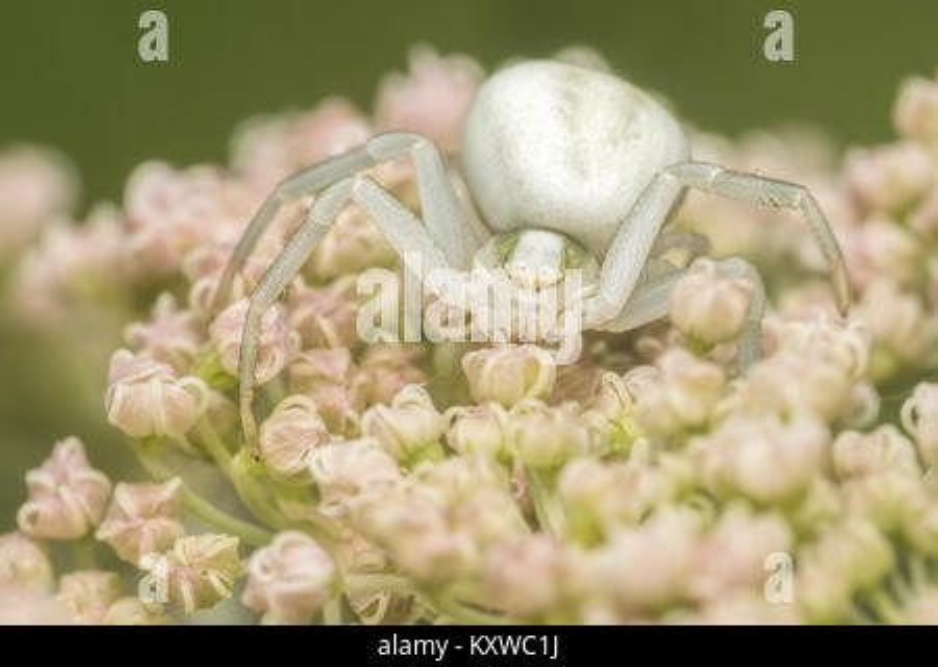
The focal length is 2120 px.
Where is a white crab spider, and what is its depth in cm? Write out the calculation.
Pixel: (534, 205)
Endpoints: (247, 230), (809, 192)
Apparent size = sqrt((809 - 247)^2 + (230 - 192)^2) = 563 px
Real size ≈ 1.7 cm
Distance from the camera = focal length * real size / apparent size = 2120 * 1.7 / 563 = 6.4 cm
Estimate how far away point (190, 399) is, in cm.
5.9
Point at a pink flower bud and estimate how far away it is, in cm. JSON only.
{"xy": [761, 457], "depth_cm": 5.2}
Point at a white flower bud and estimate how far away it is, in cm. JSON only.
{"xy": [63, 495], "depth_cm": 6.1}
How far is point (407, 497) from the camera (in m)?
0.054
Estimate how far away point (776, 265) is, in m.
0.074
